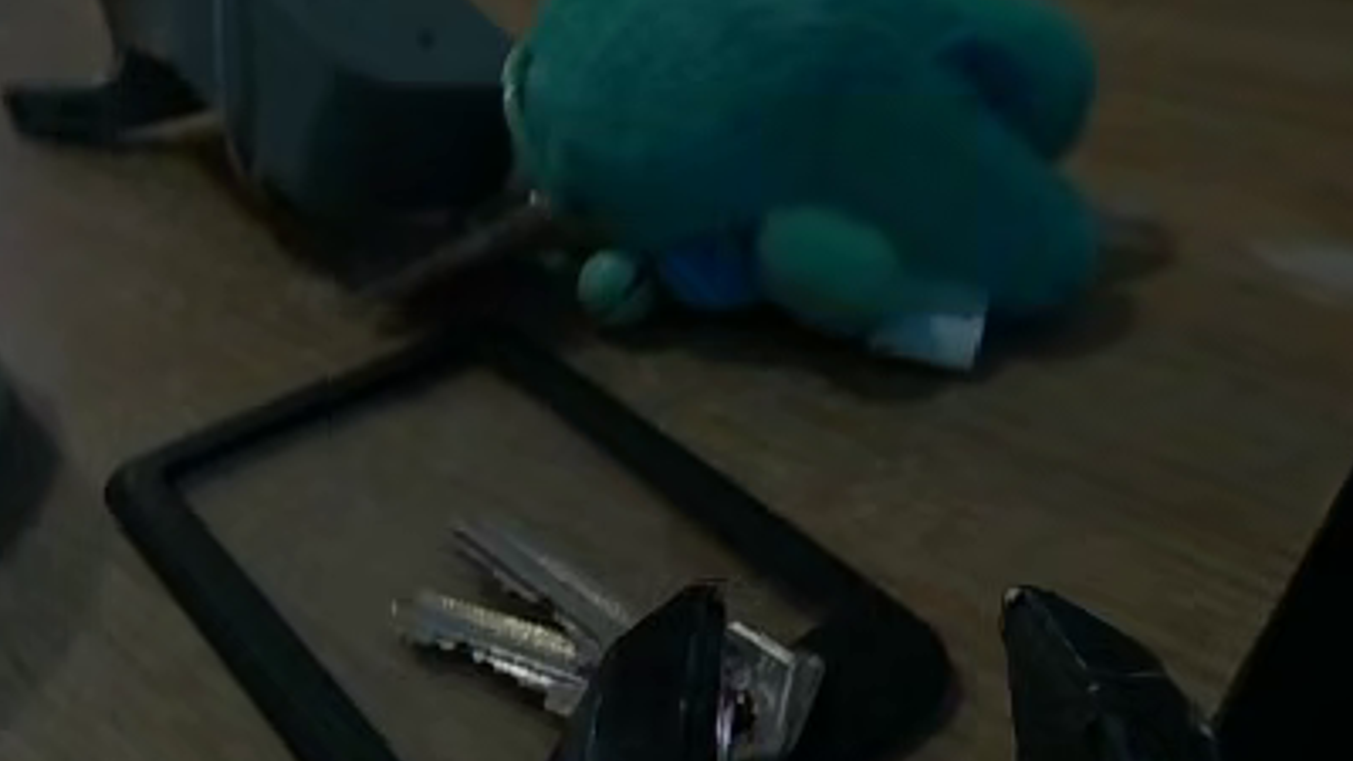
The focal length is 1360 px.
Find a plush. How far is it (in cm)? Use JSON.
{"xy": [772, 93], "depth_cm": 20.7}
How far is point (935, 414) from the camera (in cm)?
21.3
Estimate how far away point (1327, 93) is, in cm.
32.1
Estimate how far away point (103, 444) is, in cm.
20.6
